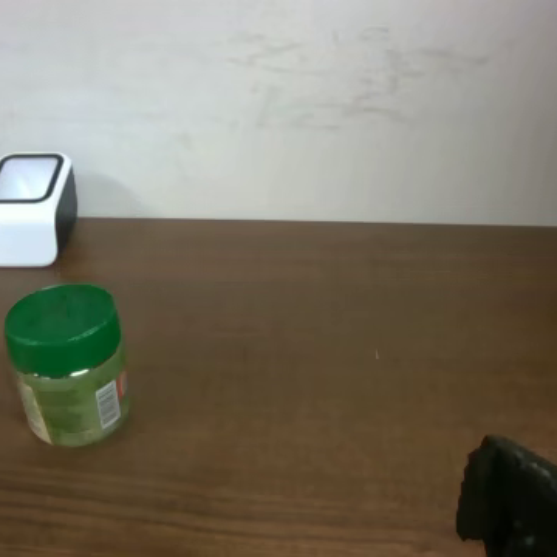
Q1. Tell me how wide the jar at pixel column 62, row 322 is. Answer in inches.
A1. ~2.4 inches

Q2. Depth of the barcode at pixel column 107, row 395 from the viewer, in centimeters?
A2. ~30.4 centimeters

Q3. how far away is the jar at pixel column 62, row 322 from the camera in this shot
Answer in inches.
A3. ~11.4 inches

